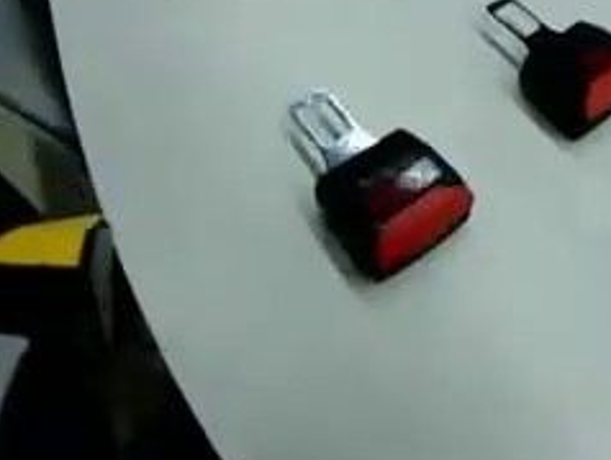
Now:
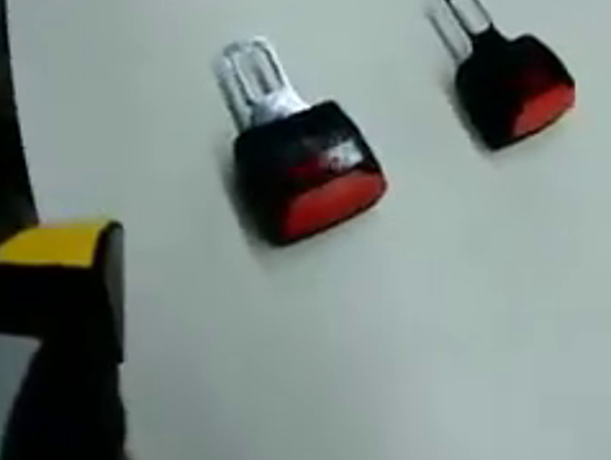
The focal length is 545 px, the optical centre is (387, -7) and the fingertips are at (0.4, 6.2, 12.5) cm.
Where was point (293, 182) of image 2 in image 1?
[378, 211]
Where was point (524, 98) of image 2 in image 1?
[590, 82]
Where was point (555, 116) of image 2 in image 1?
out of view
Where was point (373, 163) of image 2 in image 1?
[454, 176]
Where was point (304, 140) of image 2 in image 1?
[381, 170]
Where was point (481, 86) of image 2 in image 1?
[544, 82]
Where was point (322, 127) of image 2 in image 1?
[395, 154]
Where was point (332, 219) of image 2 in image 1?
[426, 243]
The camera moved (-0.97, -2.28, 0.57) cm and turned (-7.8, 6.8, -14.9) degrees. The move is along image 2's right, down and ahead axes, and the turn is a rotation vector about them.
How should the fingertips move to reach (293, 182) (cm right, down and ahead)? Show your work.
Same point in image 1: (378, 211)
Lens distortion: large, but it has little effect on this depth
Corrected for the turn = (378, 211) rotated by (7.8, -6.8, 14.9) degrees = (270, 115)
Disparity in y = 115 - 182 = -67 px
Pixels from centre = 115 - (-7) = 122 px
Depth = (focal length · move down - pixels from centre · move ahead) / disparity = (545 · (-2.28) - 122 · 0.57) / (-67) = (-1242.6 - 69.54) / (-67) = -1312.14 / (-67) = 19.6 cm
Right of the camera ≈ -3.6 cm
Down from the camera ≈ 7.2 cm
Offset = (right, down, depth) - fingertips = (-3.6, 7.2, 19.6) - (0.4, 6.2, 12.5) = (-4.0, 1.0, 7.1) cm
Between the fingers? no
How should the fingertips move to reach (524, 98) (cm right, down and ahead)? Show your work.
Same point in image 1: (590, 82)
Lens distortion: large, but it has little effect on this depth
Corrected for the turn = (590, 82) rotated by (7.8, -6.8, 14.9) degrees = (498, 44)
Disparity in y = 44 - 98 = -54 px
Pixels from centre = 44 - (-7) = 51 px
Depth = (focal length · move down - pixels from centre · move ahead) / disparity = (545 · (-2.28) - 51 · 0.57) / (-54) = (-1242.6 - 29.07) / (-54) = -1271.67 / (-54) = 23.5 cm
Right of the camera ≈ 6.2 cm
Down from the camera ≈ 4.7 cm
Offset = (right, down, depth) - fingertips = (6.2, 4.7, 23.5) - (0.4, 6.2, 12.5) = (5.8, -1.5, 11.0) cm
Between the fingers? no
